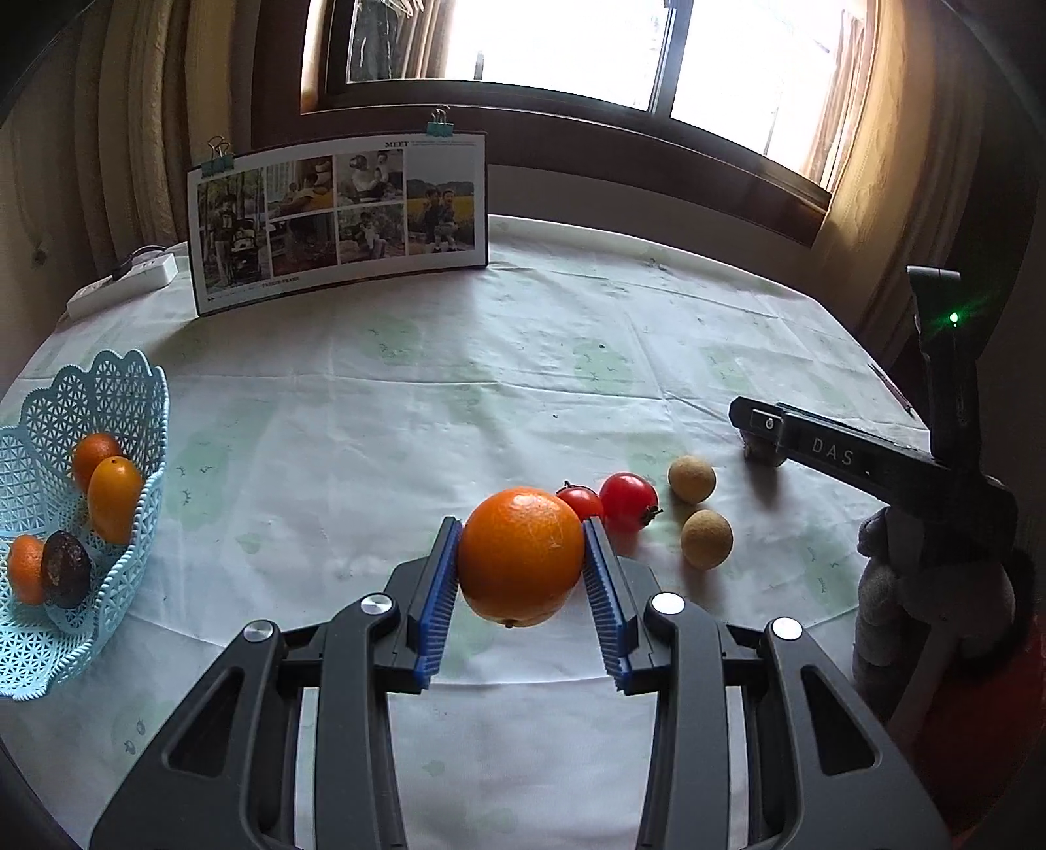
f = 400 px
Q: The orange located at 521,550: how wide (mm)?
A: Just about 33 mm.
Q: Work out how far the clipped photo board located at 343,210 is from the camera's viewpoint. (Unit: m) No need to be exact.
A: Maybe 0.30 m.
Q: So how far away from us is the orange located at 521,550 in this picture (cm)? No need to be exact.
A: Around 10 cm.
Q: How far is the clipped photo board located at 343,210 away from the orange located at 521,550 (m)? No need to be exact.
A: They're about 0.34 m apart.
